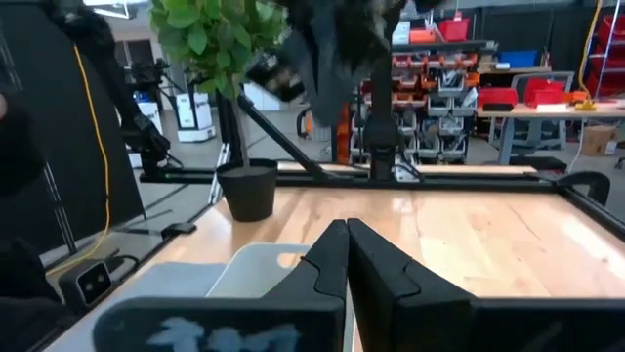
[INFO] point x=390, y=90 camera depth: 0.64 meters
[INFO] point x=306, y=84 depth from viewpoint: 0.25 meters
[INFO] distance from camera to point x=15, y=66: 1.91 meters
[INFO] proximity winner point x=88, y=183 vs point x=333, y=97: point x=333, y=97
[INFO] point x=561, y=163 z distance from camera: 2.53 meters
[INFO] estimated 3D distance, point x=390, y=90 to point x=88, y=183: 2.48 meters
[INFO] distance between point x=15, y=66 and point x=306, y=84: 2.53 meters
